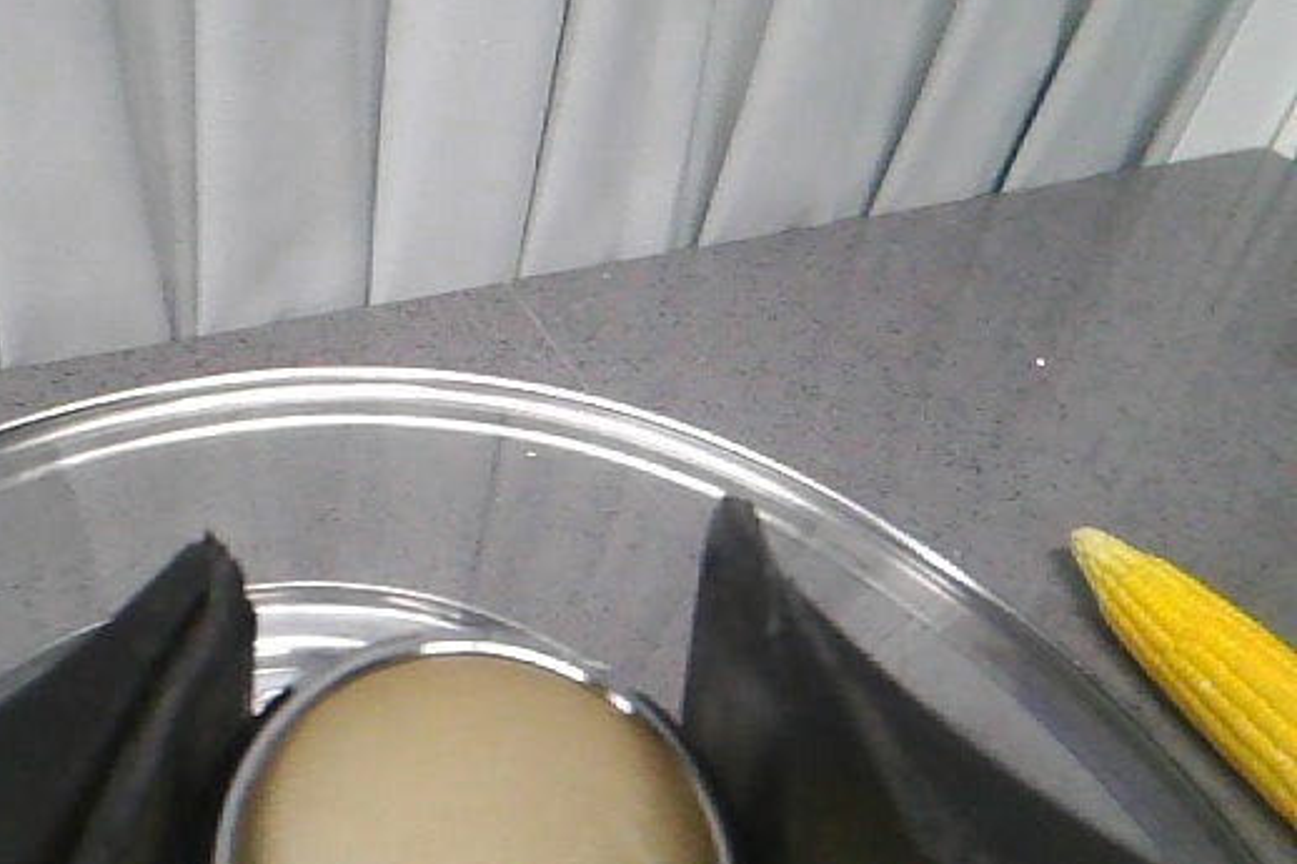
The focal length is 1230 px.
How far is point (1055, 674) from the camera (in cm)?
17.6
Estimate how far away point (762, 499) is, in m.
0.202
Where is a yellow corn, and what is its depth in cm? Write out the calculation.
Location: (1210, 657)
Endpoints: (1169, 693), (1251, 616)
Size in the image = √((1251 - 1169)² + (693 - 616)²) = 112 px
Actual size ≈ 4.6 cm
Depth = focal length · actual size / size in the image = 1230 · 4.6 / 112 = 50.5 cm
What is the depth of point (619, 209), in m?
0.714
